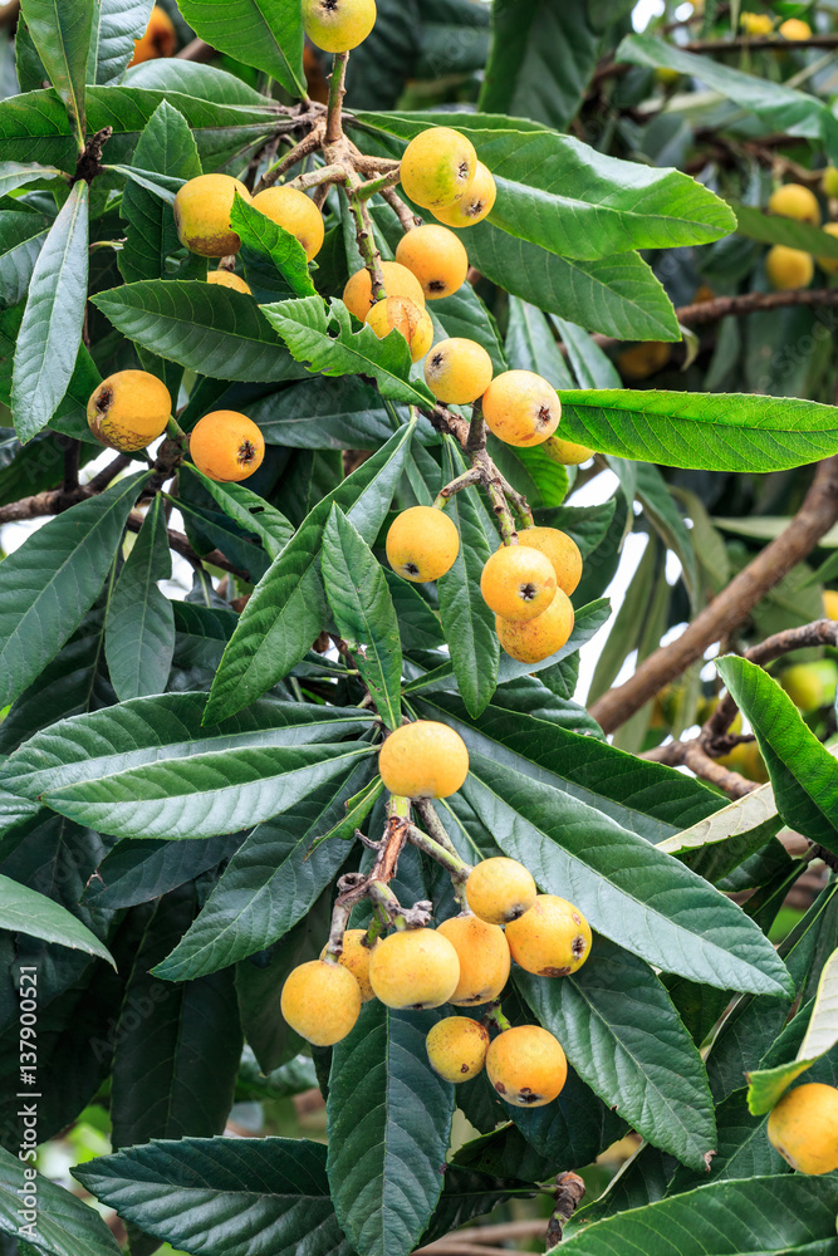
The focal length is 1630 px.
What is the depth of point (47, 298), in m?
0.694
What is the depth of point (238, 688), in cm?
66.0
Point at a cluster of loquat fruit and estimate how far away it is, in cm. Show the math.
Location: (451, 950)
Opposite edges: (413, 724), (500, 1097)
Apparent size = sqrt((500 - 413)^2 + (1097 - 724)^2) = 383 px
Real size: about 14.7 cm
Depth = focal length * real size / apparent size = 1630 * 14.7 / 383 = 62.6 cm
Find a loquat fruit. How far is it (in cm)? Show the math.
Location: (478, 958)
Opposite edges: (470, 916), (485, 1002)
Apparent size = sqrt((485 - 470)^2 + (1002 - 916)^2) = 87 px
Real size: about 3.4 cm
Depth = focal length * real size / apparent size = 1630 * 3.4 / 87 = 63.7 cm
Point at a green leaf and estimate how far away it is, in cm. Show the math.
Location: (623, 883)
Opposite edges: (470, 778), (784, 991)
Apparent size = sqrt((784 - 470)^2 + (991 - 778)^2) = 379 px
Real size: about 15.7 cm
Depth = focal length * real size / apparent size = 1630 * 15.7 / 379 = 67.5 cm
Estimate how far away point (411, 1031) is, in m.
0.705
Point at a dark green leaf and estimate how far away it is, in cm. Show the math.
Location: (53, 317)
Opposite edges: (27, 437), (83, 181)
Apparent size = sqrt((83 - 27)^2 + (437 - 181)^2) = 262 px
Real size: about 11.1 cm
Depth = focal length * real size / apparent size = 1630 * 11.1 / 262 = 69.1 cm
